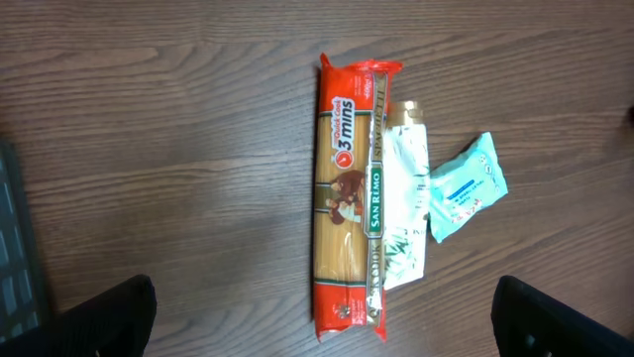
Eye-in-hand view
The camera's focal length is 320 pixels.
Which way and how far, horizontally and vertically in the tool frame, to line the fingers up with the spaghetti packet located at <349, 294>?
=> 3.3 centimetres right, 18.4 centimetres down
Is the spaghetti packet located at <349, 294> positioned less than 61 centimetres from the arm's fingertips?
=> Yep
